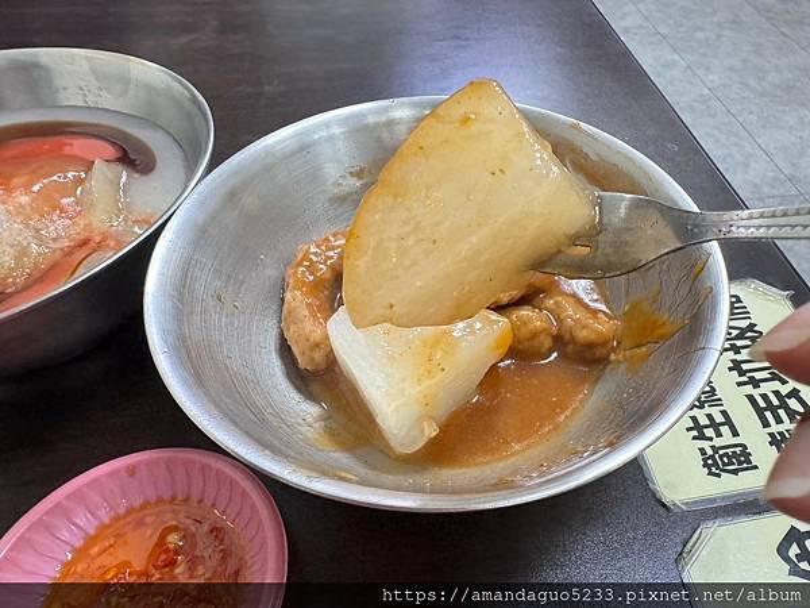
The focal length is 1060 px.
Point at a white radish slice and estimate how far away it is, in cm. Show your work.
Location: (417, 370)
Endpoints: (351, 381), (505, 351)
Apparent size = sqrt((505 - 351)**2 + (381 - 351)**2) = 157 px
True size ~ 4.0 cm
Depth = focal length * true size / apparent size = 1060 * 4.0 / 157 = 27.0 cm
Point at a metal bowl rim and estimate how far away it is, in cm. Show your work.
Location: (402, 496)
Endpoints: (147, 338), (706, 378)
Apparent size = sqrt((706 - 147)**2 + (378 - 338)**2) = 560 px
True size ~ 12.7 cm
Depth = focal length * true size / apparent size = 1060 * 12.7 / 560 = 24.0 cm
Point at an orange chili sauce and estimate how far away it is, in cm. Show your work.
Location: (159, 547)
Endpoints: (62, 565), (240, 541)
Apparent size = sqrt((240 - 62)**2 + (565 - 541)**2) = 180 px
True size ~ 4.3 cm
Depth = focal length * true size / apparent size = 1060 * 4.3 / 180 = 25.3 cm
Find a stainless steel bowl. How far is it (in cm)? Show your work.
Location: (266, 381)
Endpoints: (149, 276), (708, 377)
Apparent size = sqrt((708 - 149)**2 + (377 - 276)**2) = 568 px
True size ~ 15.2 cm
Depth = focal length * true size / apparent size = 1060 * 15.2 / 568 = 28.4 cm
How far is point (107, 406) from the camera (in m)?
0.297
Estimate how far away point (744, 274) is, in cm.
33.8
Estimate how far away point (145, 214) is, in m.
0.336
